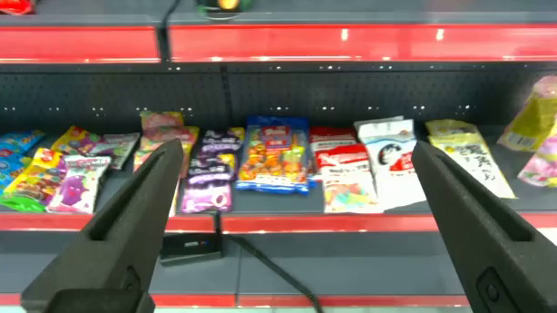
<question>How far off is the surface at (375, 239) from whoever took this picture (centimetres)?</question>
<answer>100.6 cm.</answer>
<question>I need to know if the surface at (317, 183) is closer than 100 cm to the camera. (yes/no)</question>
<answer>Yes.</answer>
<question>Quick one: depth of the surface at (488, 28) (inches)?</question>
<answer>13.3 in.</answer>
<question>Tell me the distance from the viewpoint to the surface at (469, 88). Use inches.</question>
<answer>29.7 in.</answer>
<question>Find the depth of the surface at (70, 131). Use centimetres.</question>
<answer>80.2 cm.</answer>
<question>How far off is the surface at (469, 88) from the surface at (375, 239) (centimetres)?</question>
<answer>54.3 cm.</answer>
